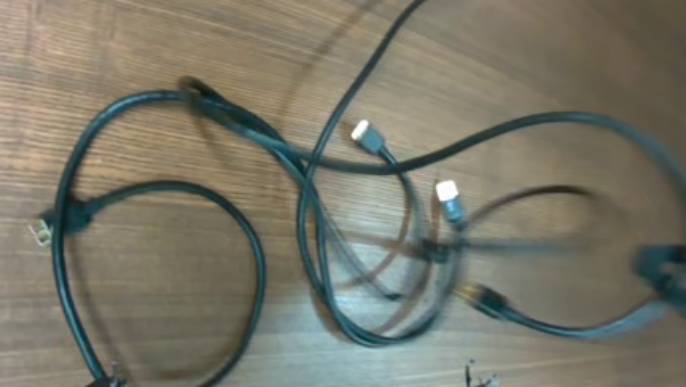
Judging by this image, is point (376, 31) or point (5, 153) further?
point (376, 31)

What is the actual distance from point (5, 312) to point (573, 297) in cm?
52.5

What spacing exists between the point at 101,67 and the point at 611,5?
570mm

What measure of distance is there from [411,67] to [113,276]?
268mm

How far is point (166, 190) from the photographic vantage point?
0.939 ft

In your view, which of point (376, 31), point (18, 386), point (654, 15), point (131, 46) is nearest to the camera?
point (18, 386)

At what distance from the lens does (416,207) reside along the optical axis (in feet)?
1.35

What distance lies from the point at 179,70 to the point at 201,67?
0.01 metres

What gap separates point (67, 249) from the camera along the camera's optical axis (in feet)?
0.83

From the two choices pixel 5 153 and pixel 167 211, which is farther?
pixel 167 211

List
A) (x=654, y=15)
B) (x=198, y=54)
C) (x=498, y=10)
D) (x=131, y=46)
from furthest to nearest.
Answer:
(x=654, y=15) → (x=498, y=10) → (x=198, y=54) → (x=131, y=46)

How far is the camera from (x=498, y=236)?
48.0 centimetres

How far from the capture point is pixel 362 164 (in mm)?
378

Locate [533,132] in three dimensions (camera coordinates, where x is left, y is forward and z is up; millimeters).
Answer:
(-182, 515, 57)

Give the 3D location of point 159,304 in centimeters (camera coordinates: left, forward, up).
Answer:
(10.4, 28.2, -6.3)

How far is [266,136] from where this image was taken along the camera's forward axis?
0.33 metres

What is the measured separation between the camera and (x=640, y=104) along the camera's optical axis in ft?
2.16

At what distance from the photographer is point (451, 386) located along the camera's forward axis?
1.433ft

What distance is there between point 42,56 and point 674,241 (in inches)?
30.32

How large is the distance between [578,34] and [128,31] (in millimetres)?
471

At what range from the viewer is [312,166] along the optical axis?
1.149 ft

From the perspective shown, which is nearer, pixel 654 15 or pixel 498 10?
pixel 498 10

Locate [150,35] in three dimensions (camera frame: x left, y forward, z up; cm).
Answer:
(10.7, 28.4, 8.7)
